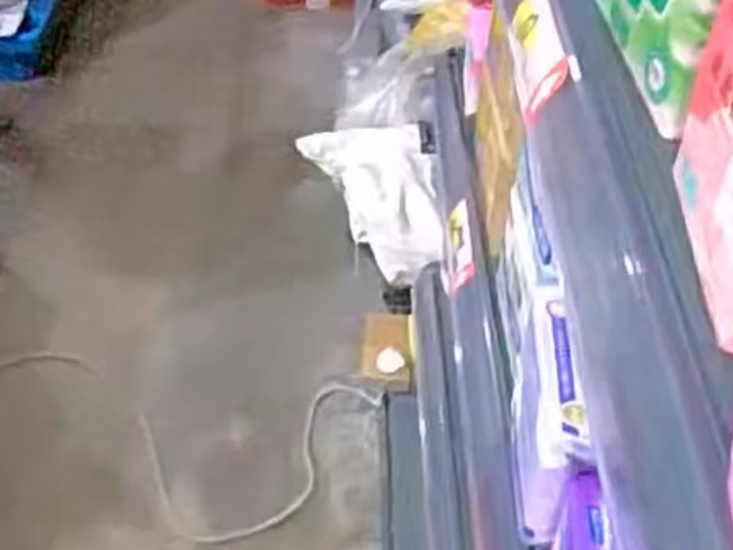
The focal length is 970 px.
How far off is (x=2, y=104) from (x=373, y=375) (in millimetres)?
1159

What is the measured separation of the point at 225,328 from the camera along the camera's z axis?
1797 mm

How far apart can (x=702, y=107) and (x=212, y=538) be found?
1.344m

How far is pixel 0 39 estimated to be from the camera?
7.306 ft

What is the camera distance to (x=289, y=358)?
5.648 feet

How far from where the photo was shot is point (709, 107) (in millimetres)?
344

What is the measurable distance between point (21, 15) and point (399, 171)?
1171mm

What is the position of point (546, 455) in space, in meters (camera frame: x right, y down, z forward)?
(0.104, 0.103, 0.570)

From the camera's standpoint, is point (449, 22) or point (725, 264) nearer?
point (725, 264)

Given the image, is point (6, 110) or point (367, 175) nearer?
point (367, 175)

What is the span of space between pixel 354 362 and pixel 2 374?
623 mm

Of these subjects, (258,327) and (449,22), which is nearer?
(449,22)

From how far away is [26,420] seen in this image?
1700 mm

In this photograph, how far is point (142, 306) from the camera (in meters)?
1.854

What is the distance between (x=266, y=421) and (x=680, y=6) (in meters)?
1.372

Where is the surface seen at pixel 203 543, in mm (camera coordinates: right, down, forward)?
(-248, 408, 1553)

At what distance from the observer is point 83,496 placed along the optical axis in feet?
5.369

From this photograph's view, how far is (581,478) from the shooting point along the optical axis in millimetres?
558

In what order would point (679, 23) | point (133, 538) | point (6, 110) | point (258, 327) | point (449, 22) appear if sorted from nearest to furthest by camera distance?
point (679, 23) < point (449, 22) < point (133, 538) < point (258, 327) < point (6, 110)

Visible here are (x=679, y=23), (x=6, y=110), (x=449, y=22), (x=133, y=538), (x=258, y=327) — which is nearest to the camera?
(x=679, y=23)

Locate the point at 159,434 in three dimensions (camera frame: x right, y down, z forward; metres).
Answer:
(-0.352, 0.267, 1.704)

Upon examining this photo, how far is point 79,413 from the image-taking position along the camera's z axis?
1.726 m

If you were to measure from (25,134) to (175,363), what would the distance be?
74.4 cm
